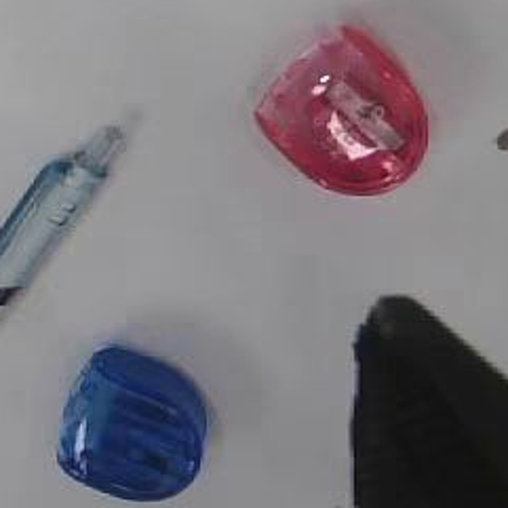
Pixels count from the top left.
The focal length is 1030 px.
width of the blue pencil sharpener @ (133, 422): 0.04 metres
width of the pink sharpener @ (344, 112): 0.04 metres
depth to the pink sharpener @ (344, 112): 0.26 metres
